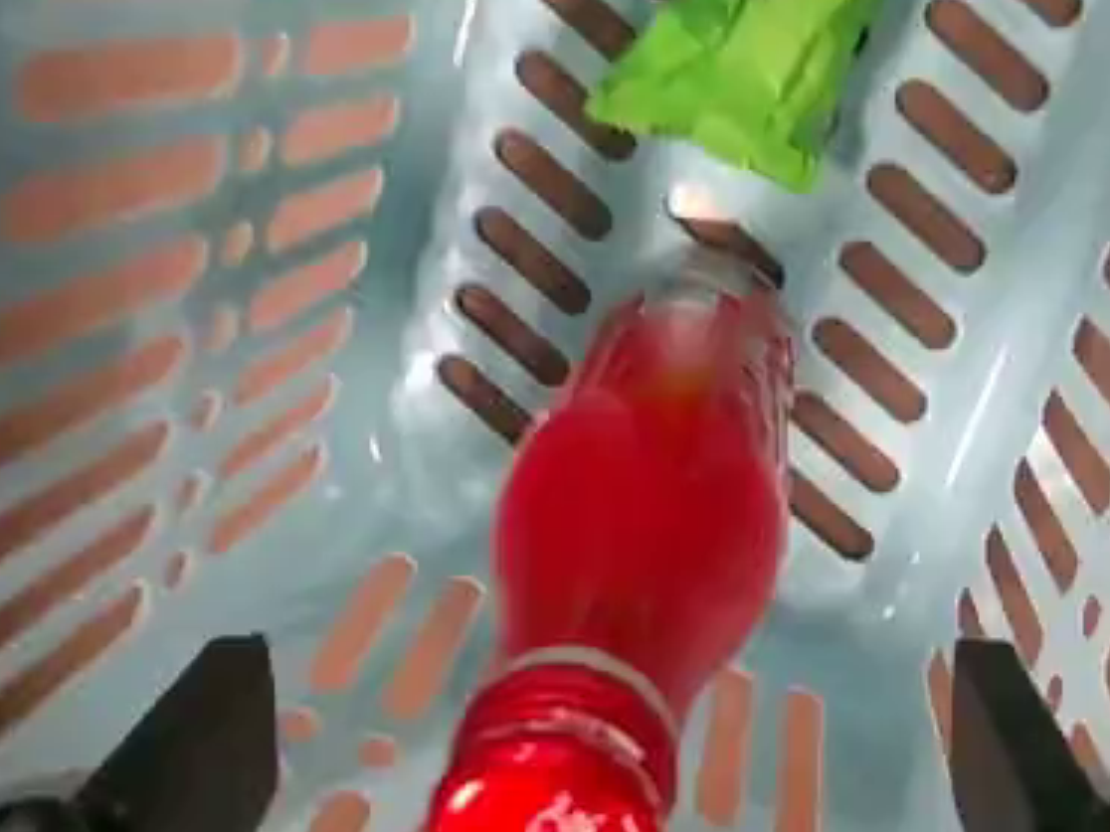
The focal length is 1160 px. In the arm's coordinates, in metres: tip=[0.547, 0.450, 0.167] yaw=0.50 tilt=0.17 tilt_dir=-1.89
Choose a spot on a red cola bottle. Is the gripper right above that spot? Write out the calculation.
Red cola bottle: pixel (619, 571)
Spot straight below the gripper: (621, 651)
Gap right in the picture ≈ -0.003 m
Gap up in the picture ≈ 0.003 m
Picture right, in the arm's axes = (cos(yaw), sin(yaw)) = (cos(0.50), sin(0.50)) = (0.878, 0.479)
Picture up, in the arm's axes = (-sin(yaw), cos(yaw)) = (-0.479, 0.878)
Move = gap right × picture right + gap up × picture up = -0.003 × (0.878, 0.479) + 0.003 × (-0.479, 0.878) = (-0.004, 0.001) m
New position = tip + move = (0.547, 0.450) + (-0.004, 0.001) = (0.543, 0.451) m
Length of the move = √((-0.004)² + 0.001²) = 0.004 m
Lined up (within 0.02 m)? 0.004 < 0.02, so yes
